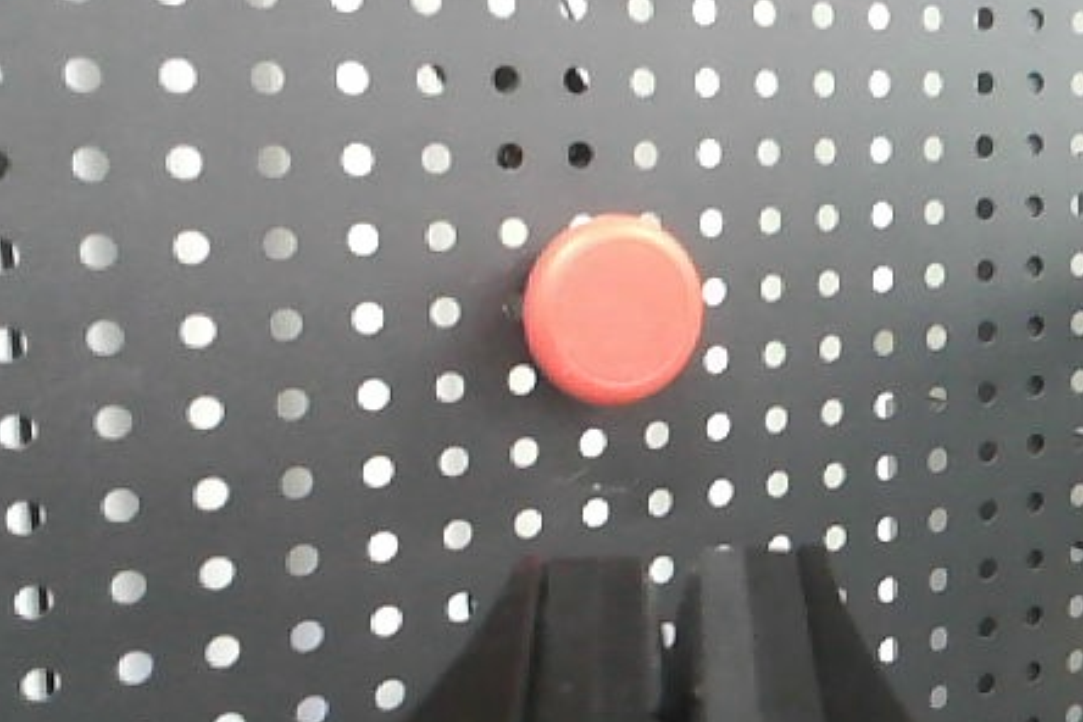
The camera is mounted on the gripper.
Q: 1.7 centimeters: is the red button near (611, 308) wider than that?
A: Yes.
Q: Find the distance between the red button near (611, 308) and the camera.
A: 0.249 meters.
